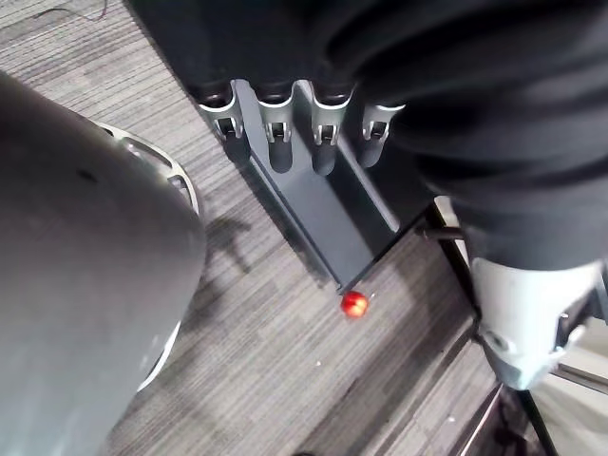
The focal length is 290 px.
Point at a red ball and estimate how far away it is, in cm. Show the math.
Location: (355, 303)
Edge pixels: (342, 300), (367, 308)
Span in the image = sqrt((367 - 342)^2 + (308 - 300)^2) = 26 px
Actual span ≈ 5.5 cm
Distance = focal length * actual span / span in the image = 290 * 5.5 / 26 = 61.3 cm
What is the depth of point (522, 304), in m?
0.094
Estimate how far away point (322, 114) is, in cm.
13.4
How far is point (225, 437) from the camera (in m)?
0.564
